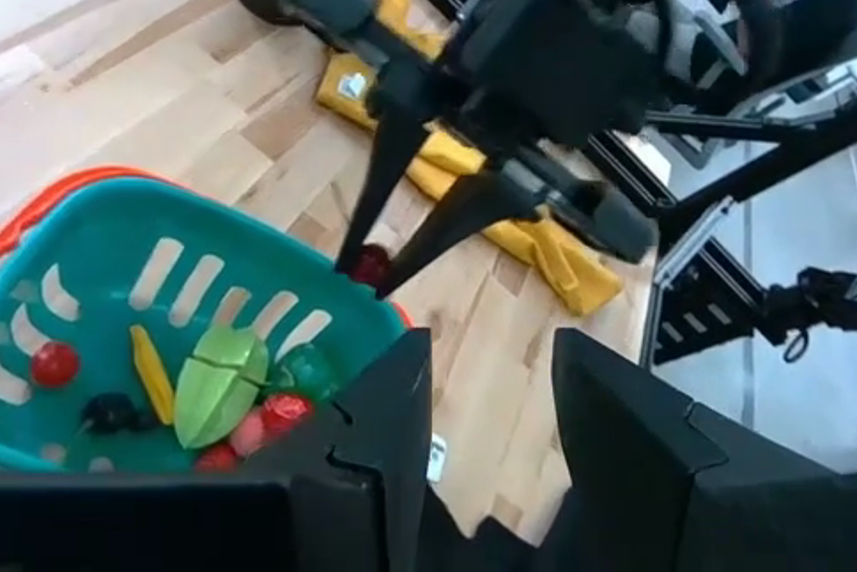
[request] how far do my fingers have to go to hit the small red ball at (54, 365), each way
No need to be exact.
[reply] 232 mm to the left, 110 mm down and 181 mm forward
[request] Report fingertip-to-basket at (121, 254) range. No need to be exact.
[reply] 321 mm
